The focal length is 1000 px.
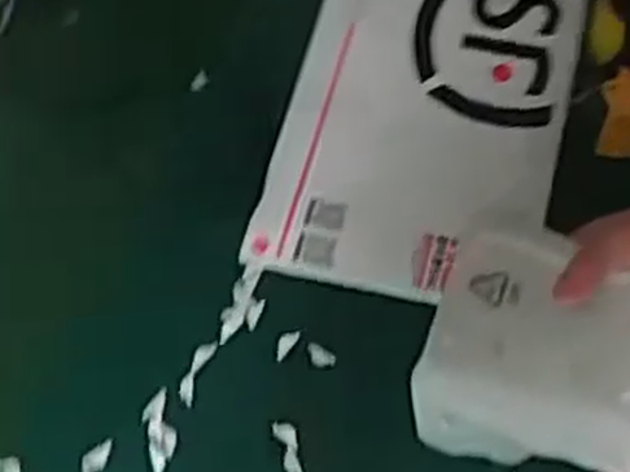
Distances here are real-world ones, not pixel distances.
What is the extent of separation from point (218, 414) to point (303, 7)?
41.5 centimetres

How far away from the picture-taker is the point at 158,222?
849mm

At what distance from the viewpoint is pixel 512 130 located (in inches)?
34.49

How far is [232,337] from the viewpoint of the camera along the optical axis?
0.821 m

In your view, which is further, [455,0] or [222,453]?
[455,0]

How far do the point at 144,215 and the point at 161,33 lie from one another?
21.6 centimetres

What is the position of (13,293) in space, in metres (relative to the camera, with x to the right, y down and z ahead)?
(-0.243, 0.046, 0.831)

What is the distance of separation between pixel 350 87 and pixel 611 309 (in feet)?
1.166

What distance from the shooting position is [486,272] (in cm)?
65.0

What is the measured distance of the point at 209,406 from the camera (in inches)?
31.72

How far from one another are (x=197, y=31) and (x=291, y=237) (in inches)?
9.84

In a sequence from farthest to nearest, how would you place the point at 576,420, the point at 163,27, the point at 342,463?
1. the point at 163,27
2. the point at 342,463
3. the point at 576,420

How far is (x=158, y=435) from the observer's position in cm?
80.0

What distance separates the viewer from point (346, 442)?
0.784m

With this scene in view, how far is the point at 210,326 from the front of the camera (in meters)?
0.866

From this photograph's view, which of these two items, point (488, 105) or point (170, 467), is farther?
point (488, 105)

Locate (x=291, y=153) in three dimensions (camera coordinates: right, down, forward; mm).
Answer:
(-21, -72, 876)

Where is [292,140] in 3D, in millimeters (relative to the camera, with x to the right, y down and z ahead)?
(-20, -84, 878)

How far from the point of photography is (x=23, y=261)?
2.711 feet

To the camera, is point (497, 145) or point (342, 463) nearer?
point (342, 463)

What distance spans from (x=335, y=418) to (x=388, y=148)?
240 millimetres

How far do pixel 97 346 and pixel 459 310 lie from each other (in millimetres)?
352

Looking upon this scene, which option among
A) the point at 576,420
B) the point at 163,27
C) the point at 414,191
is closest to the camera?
the point at 576,420
